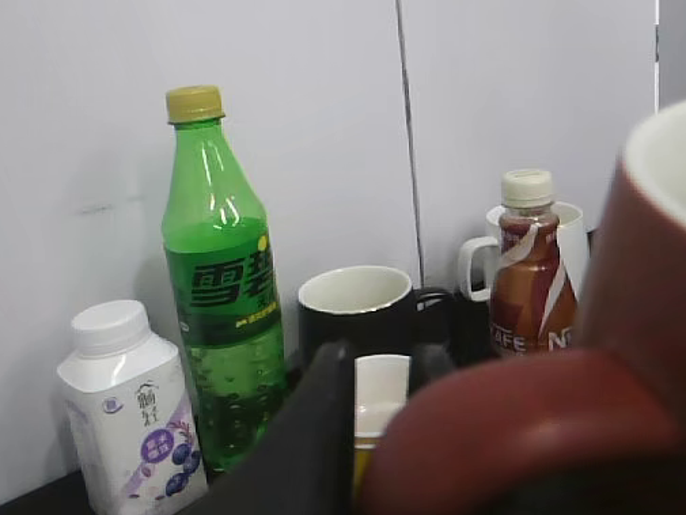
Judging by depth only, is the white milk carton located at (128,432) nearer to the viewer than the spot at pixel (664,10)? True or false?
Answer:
true
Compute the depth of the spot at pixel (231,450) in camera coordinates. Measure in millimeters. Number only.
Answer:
421
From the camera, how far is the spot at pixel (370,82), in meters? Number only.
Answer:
0.538
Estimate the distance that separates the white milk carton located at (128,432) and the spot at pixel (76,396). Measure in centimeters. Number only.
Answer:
3.4
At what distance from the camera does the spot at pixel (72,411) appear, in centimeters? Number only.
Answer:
39.0
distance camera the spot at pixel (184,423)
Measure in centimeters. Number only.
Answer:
40.2
